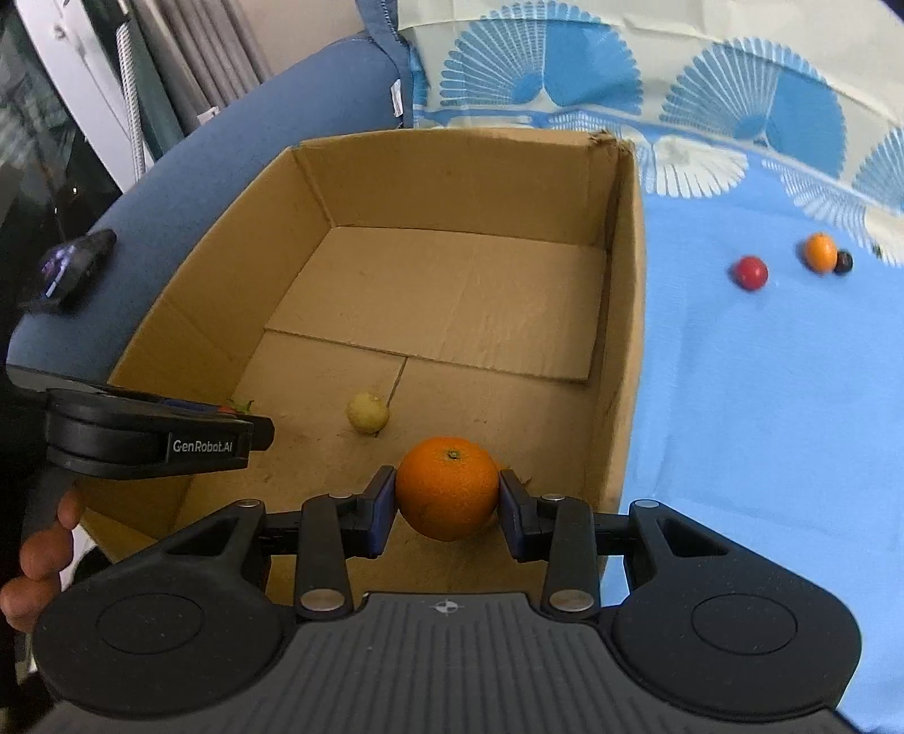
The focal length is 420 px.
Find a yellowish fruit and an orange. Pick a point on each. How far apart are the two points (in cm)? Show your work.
Yellowish fruit: pixel (365, 411), depth: about 26.4 cm
Orange: pixel (447, 480), depth: about 12.5 cm
Difference across the image: about 5.3 cm
Depth difference = 26.4 - 12.5 = 13.9 cm
Distance = sqrt(difference across the image^2 + depth difference^2) = sqrt(5.3^2 + 13.9^2) = 14.9 cm
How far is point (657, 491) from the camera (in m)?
0.24
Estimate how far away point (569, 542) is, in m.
0.08
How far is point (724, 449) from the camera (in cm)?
24.2
